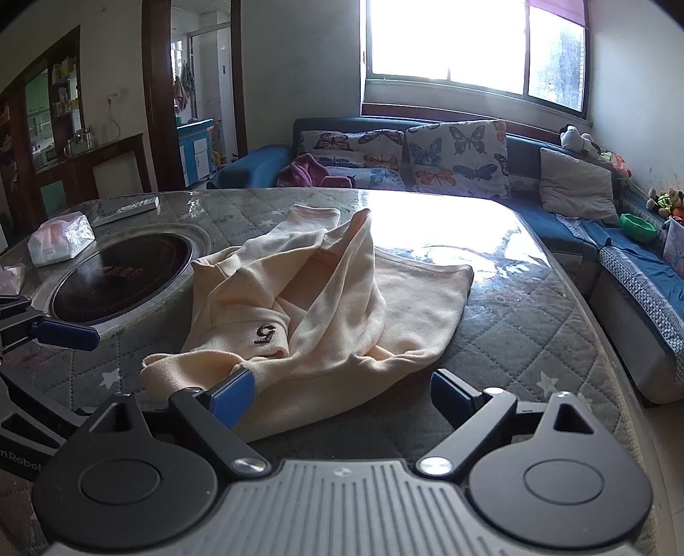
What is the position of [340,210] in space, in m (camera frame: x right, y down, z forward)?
(-0.004, -0.141, 0.512)

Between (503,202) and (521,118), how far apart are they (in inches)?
48.91

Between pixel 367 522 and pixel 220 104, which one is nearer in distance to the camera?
pixel 367 522

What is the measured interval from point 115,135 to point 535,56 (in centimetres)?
375.6

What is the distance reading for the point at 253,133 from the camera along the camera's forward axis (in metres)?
1.94

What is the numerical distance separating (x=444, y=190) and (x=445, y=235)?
1.36 m

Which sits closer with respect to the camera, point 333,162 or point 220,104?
point 333,162

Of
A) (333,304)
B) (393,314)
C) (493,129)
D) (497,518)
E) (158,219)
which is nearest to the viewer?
(497,518)

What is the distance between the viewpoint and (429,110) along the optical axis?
198.5 centimetres

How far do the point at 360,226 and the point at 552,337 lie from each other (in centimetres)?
22.6

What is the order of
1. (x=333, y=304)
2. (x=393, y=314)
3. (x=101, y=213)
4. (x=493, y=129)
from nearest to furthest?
(x=333, y=304) → (x=393, y=314) → (x=101, y=213) → (x=493, y=129)

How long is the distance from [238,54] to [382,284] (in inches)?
86.39

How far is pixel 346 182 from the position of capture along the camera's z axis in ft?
4.70

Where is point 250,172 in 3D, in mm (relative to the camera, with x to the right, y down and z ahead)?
(-413, -552, 1307)

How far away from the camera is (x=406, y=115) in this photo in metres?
2.02

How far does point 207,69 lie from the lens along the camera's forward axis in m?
3.22

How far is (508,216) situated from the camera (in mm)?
515

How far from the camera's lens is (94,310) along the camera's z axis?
30.6 cm

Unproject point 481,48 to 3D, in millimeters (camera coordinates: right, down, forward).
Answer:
(1194, -2124, 1911)

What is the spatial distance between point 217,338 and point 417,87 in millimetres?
2662

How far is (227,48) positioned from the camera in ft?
10.43

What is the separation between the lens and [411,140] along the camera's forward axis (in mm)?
1661

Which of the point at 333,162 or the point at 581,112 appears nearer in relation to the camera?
the point at 333,162
